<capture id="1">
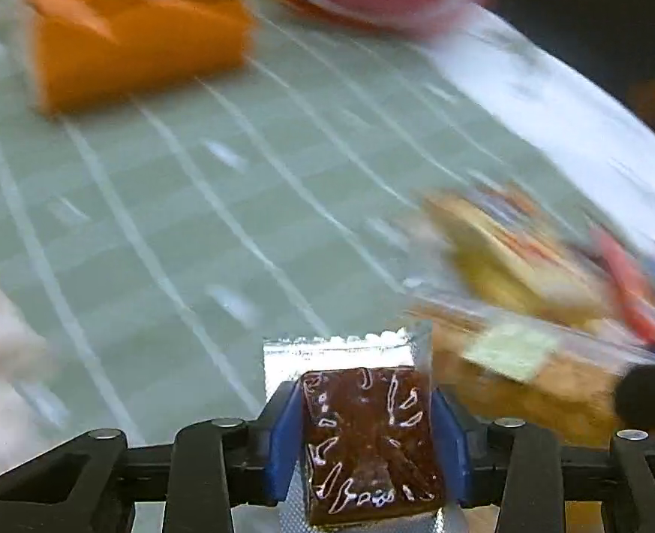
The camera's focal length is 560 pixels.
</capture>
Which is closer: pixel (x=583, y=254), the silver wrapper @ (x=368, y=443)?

the silver wrapper @ (x=368, y=443)

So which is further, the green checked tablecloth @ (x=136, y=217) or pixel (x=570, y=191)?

pixel (x=570, y=191)

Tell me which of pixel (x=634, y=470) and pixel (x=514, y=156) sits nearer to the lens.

pixel (x=634, y=470)

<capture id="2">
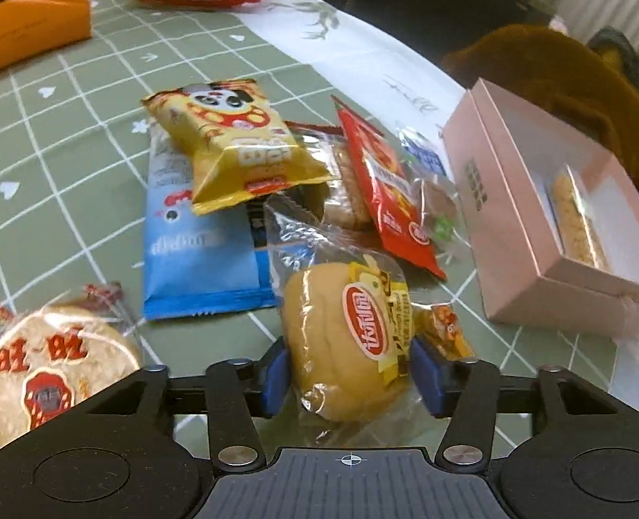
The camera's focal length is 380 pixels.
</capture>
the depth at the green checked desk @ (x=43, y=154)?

196mm

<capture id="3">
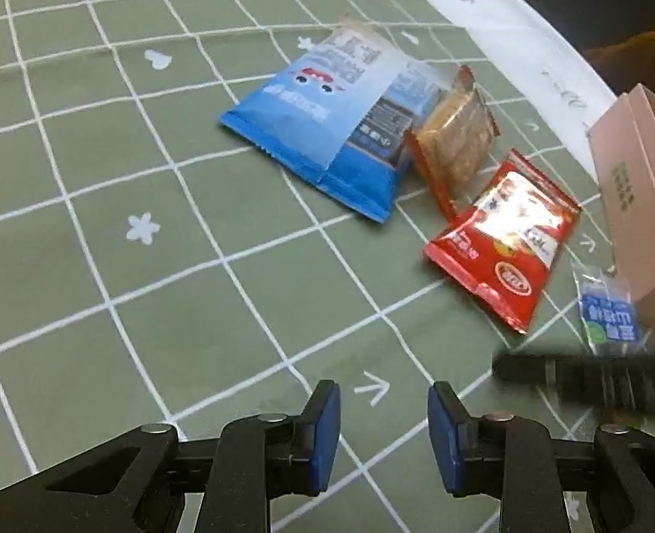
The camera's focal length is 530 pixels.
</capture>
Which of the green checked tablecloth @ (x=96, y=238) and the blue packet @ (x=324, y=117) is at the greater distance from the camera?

the blue packet

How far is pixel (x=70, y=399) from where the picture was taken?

161mm

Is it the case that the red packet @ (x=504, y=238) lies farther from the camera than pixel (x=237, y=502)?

yes

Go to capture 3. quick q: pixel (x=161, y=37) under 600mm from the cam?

yes

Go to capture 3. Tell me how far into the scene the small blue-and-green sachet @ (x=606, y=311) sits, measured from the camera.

281mm

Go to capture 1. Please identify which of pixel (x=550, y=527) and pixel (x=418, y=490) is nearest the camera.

pixel (x=550, y=527)

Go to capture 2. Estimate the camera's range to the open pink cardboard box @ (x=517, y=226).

206mm

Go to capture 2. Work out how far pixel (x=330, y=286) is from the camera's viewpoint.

137mm

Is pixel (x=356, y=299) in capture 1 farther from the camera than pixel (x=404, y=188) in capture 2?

yes

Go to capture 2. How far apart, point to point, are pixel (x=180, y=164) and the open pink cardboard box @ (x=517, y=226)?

199mm

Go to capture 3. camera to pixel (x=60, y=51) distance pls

240mm

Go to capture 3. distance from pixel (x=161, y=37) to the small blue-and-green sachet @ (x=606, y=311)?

302mm

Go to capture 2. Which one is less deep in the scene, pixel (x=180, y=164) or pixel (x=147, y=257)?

pixel (x=147, y=257)

